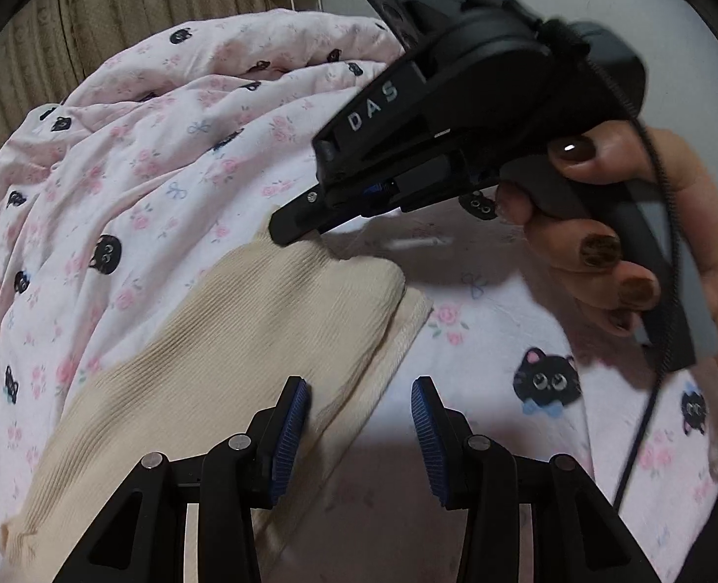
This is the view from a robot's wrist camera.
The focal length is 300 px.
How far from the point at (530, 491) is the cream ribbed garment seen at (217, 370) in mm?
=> 135 mm
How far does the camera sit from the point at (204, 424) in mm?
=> 113 mm
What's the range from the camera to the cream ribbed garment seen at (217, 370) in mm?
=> 129 mm
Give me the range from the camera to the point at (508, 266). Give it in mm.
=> 149 mm
